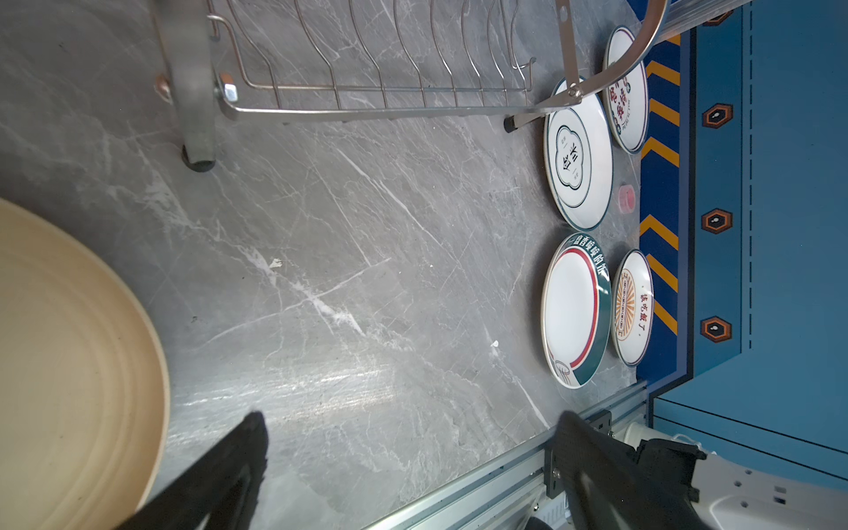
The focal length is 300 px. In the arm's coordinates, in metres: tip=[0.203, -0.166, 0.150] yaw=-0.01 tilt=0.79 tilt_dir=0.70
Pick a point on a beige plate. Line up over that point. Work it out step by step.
Beige plate: at (84, 370)
Going straight down, the gripper lands at: (287, 342)
Error right in the image ≈ -0.096 m
Error up in the image ≈ 0.001 m
Image right, in the arm's axes = (cos(yaw), sin(yaw)) = (cos(-0.01), sin(-0.01)) = (1.000, -0.010)
Image up, in the arm's axes = (-sin(yaw), cos(yaw)) = (0.010, 1.000)
Move = error right * image right + error up * image up = -0.096 * (1.000, -0.010) + 0.001 * (0.010, 1.000) = (-0.096, 0.002) m
Goal = tip + move = (0.203, -0.166) + (-0.096, 0.002) = (0.107, -0.164) m
Distance to move = sqrt((-0.096)^2 + 0.002^2) = 0.096 m
Already lined up (within 0.02 m)? 0.096 >= 0.02, so no
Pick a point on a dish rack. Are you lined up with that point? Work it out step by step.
Dish rack: at (457, 91)
Going straight down, the gripper lands at: (287, 342)
Error right in the image ≈ 0.161 m
Error up in the image ≈ 0.215 m
Image right, in the arm's axes = (cos(yaw), sin(yaw)) = (cos(-0.01), sin(-0.01)) = (1.000, -0.010)
Image up, in the arm's axes = (-sin(yaw), cos(yaw)) = (0.010, 1.000)
Move = error right * image right + error up * image up = 0.161 * (1.000, -0.010) + 0.215 * (0.010, 1.000) = (0.163, 0.213) m
Goal = tip + move = (0.203, -0.166) + (0.163, 0.213) = (0.366, 0.047) m
Distance to move = sqrt(0.163^2 + 0.213^2) = 0.268 m
Lined up (within 0.02 m)? 0.268 >= 0.02, so no
